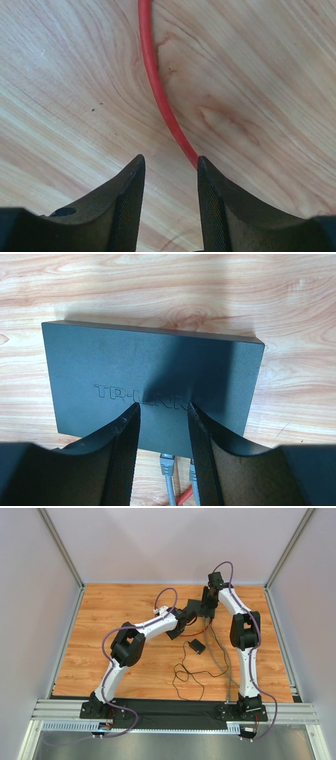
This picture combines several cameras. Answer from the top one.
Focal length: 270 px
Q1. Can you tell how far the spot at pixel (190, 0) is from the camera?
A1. 13.8 centimeters

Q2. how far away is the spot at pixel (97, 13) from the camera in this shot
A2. 13.5 centimeters

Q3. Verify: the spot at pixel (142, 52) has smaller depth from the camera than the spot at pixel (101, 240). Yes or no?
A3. no

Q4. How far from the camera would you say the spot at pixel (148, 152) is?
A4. 16.4 centimeters

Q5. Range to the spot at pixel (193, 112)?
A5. 15.8 centimeters

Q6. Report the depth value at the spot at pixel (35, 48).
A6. 13.8 centimeters

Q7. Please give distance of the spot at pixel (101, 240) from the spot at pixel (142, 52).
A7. 10.4 centimeters

